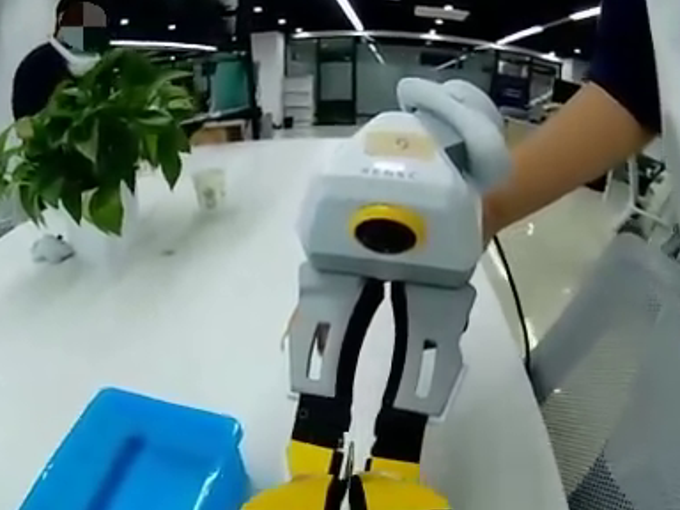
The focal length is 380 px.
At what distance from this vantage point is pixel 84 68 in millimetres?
1027

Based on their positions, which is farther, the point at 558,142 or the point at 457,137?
the point at 558,142

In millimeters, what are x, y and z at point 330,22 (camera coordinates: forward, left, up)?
(5449, 166, 3962)

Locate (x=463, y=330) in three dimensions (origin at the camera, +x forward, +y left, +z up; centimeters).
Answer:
(16.2, -5.6, -3.3)

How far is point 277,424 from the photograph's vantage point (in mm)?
273

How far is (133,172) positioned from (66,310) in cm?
22.7

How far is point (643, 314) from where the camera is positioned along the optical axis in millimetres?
225

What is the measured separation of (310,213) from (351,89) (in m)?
6.559

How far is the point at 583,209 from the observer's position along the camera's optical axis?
11.890 ft

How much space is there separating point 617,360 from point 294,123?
6.474 m

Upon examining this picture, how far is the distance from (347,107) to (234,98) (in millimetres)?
4871

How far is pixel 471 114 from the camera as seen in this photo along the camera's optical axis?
5.31 inches

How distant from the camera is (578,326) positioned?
0.291 m

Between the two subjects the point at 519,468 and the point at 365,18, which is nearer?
the point at 519,468

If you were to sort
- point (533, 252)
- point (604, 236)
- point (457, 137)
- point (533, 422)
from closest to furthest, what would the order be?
point (457, 137)
point (533, 422)
point (533, 252)
point (604, 236)

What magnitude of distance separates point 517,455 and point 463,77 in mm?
6564

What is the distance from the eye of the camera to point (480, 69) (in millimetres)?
5504

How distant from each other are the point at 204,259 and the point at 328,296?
0.415 meters

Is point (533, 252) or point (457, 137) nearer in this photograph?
point (457, 137)

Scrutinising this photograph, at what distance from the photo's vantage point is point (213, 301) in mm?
436

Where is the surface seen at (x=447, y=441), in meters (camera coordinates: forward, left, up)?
(0.254, -0.083, -0.142)

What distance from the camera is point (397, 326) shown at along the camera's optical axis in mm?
177

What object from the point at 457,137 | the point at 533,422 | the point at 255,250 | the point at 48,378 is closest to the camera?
the point at 457,137
